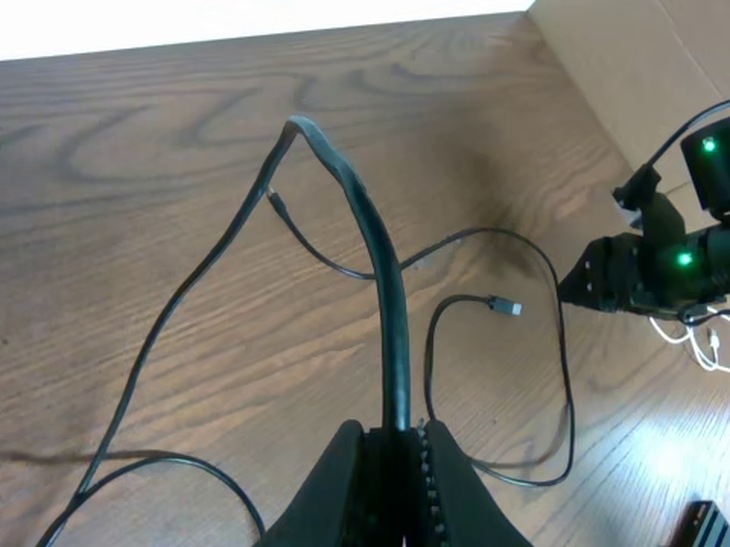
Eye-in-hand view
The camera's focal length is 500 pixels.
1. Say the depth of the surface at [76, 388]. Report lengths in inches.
The surface at [76, 388] sits about 14 in away.
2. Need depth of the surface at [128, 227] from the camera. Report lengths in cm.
That's 41 cm.
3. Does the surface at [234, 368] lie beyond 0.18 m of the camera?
Yep.
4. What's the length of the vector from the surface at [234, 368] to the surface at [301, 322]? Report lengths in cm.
About 7 cm.
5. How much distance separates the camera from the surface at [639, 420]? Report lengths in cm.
I'd estimate 59 cm.
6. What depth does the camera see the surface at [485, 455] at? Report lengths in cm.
48 cm.
